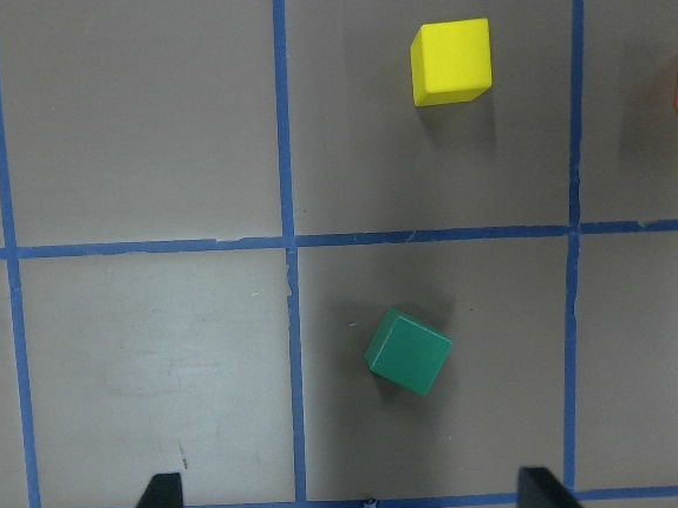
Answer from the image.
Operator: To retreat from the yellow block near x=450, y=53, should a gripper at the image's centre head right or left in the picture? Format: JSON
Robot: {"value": "left"}
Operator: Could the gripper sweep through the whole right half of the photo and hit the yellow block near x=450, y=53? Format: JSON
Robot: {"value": "yes"}
